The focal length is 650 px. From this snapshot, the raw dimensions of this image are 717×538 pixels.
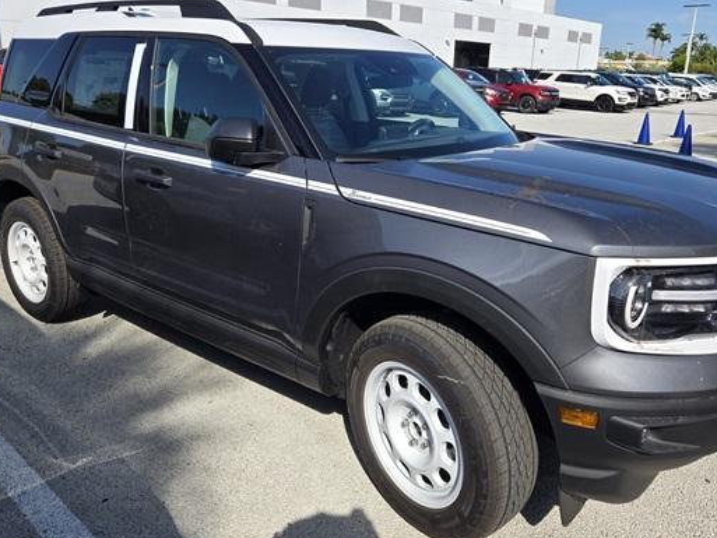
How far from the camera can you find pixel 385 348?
2494 millimetres

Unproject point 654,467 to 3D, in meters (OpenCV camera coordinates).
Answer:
(0.95, 0.63, 2.07)

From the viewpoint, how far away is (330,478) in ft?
9.53

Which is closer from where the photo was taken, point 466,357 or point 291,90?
point 466,357

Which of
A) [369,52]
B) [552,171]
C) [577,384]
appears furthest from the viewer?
[369,52]

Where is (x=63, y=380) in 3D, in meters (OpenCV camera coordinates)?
(-1.63, 0.62, 3.70)

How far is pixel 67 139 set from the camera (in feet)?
12.5

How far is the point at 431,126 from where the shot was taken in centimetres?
326

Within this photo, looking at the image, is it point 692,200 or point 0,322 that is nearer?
point 692,200

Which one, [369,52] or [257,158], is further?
[369,52]

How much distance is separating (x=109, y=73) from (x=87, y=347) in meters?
1.65

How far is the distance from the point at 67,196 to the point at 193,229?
1230 millimetres

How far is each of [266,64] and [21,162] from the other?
2164mm

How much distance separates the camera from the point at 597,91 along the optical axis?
2707 cm

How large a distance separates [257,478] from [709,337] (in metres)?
1.91

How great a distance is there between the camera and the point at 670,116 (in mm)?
25374

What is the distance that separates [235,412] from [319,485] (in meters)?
0.74

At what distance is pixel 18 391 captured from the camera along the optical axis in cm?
357

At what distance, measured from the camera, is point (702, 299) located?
2.00 metres

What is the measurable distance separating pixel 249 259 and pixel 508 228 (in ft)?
4.07

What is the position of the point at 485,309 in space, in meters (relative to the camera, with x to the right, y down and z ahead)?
(0.42, 0.13, 2.14)

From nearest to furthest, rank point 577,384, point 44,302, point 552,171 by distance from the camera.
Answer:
point 577,384, point 552,171, point 44,302

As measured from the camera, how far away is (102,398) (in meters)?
3.51
